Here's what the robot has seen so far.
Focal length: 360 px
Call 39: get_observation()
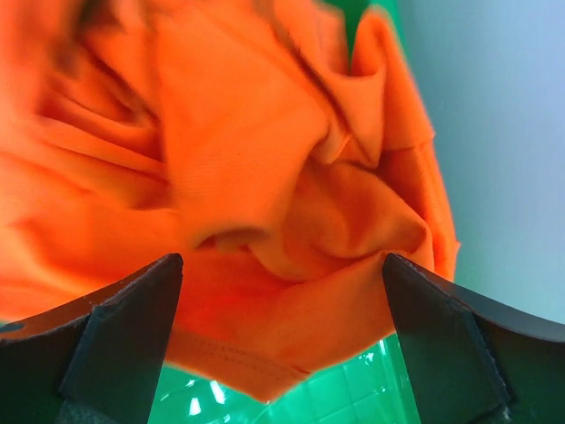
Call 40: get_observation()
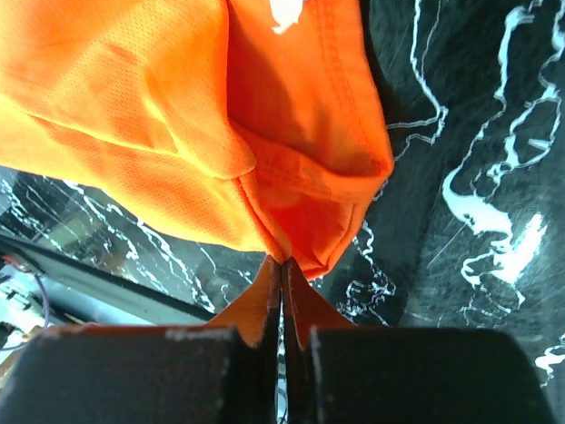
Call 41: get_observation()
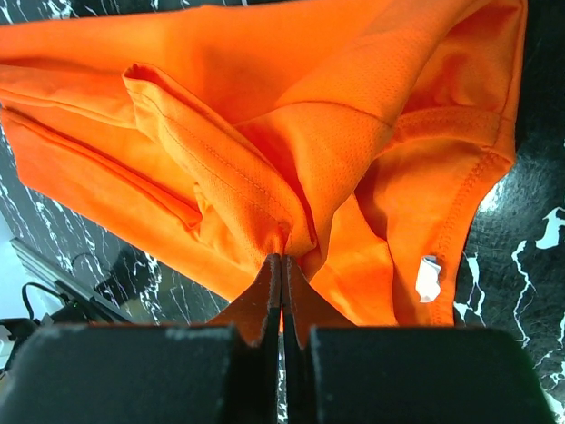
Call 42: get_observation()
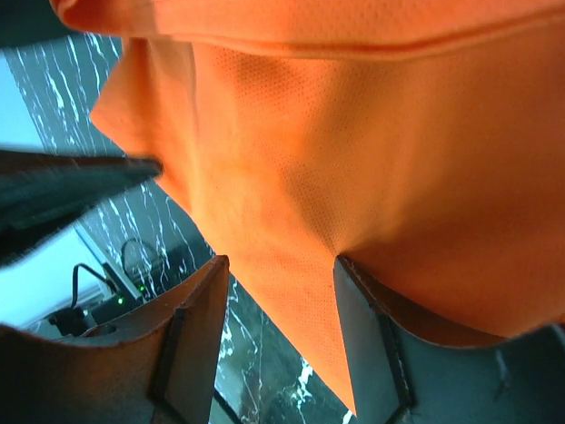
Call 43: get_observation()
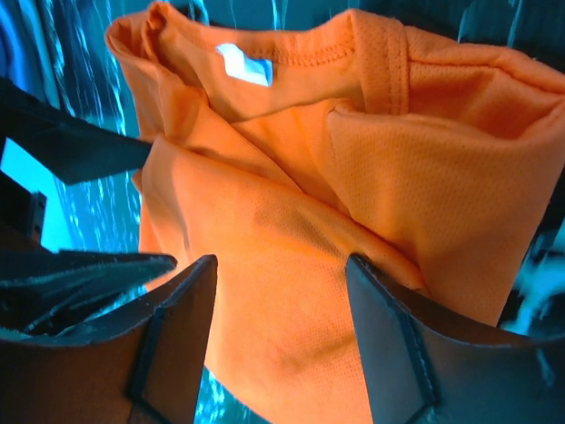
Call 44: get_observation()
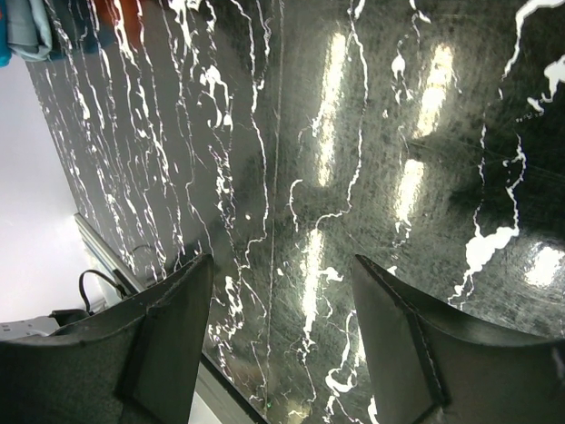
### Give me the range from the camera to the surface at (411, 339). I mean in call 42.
Around 6.4 cm

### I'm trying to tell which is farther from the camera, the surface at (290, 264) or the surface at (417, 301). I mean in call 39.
The surface at (290, 264)

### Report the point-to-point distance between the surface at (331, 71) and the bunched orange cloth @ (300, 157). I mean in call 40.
Around 3.4 cm

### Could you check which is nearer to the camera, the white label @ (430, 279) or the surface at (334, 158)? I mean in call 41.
The surface at (334, 158)

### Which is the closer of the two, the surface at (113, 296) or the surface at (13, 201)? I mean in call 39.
The surface at (113, 296)

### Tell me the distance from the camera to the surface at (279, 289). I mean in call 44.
Around 28.5 cm

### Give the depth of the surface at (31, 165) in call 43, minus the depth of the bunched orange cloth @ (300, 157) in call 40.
53.4 cm

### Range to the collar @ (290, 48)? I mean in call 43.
Around 14.1 cm

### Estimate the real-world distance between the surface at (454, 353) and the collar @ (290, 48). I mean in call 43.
Around 12.4 cm

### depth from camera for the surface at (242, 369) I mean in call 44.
Around 42.0 cm

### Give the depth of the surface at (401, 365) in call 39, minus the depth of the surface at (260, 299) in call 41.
13.0 cm

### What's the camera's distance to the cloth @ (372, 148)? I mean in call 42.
Around 10.5 cm

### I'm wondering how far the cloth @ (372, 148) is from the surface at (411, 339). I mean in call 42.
Around 5.9 cm

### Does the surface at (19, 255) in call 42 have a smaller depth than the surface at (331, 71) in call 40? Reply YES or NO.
NO

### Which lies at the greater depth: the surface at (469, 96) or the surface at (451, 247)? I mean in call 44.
The surface at (451, 247)

